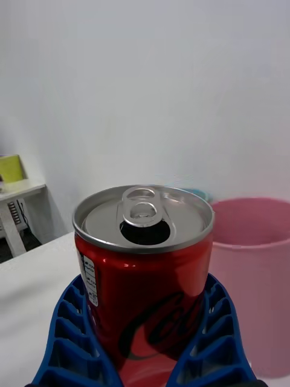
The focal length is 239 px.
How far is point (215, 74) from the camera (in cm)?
40.2
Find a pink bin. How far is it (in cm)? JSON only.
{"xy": [256, 267], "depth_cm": 28.0}
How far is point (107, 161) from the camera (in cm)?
81.2
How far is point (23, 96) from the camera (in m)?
1.335
